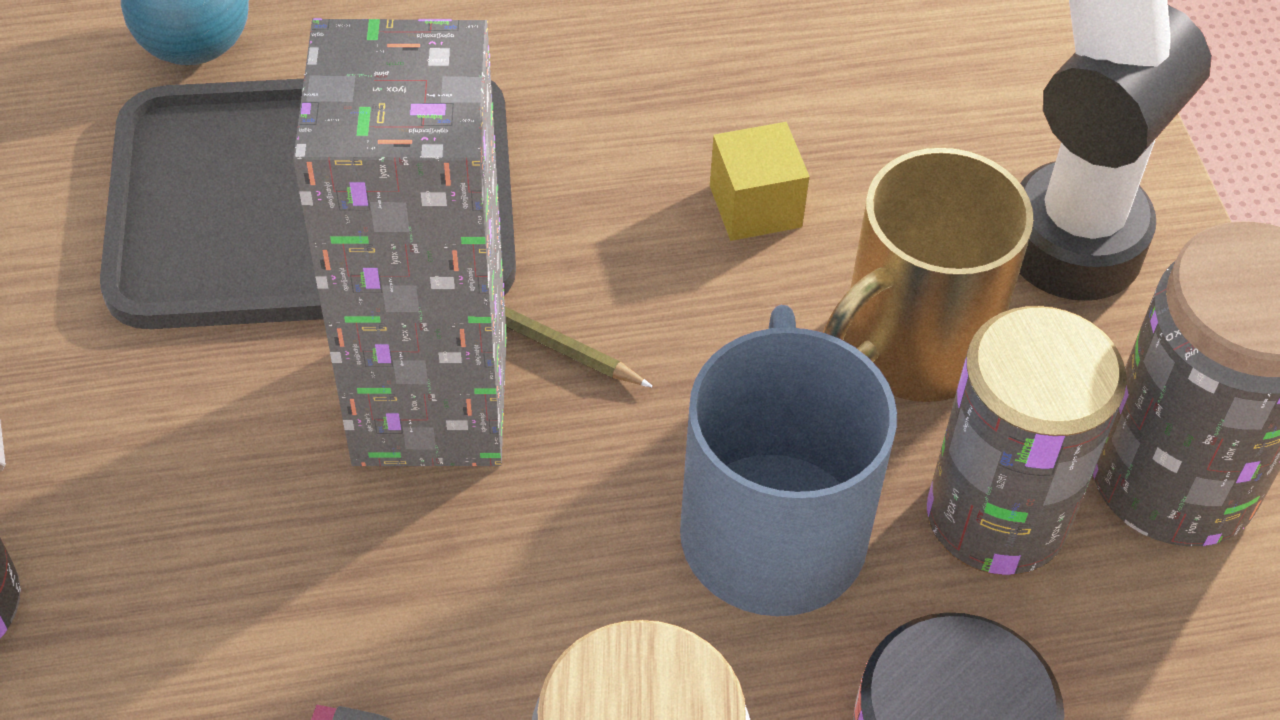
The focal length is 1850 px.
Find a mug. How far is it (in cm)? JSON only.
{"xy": [784, 440], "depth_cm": 86.6}
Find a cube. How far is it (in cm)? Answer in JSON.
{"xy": [758, 181], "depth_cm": 93.2}
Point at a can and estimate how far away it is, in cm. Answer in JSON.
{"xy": [1024, 438], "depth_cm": 75.5}
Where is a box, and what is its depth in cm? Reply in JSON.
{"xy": [406, 235], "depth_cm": 73.7}
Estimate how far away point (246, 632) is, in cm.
82.0
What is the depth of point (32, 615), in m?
0.823
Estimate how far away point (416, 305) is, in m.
0.774
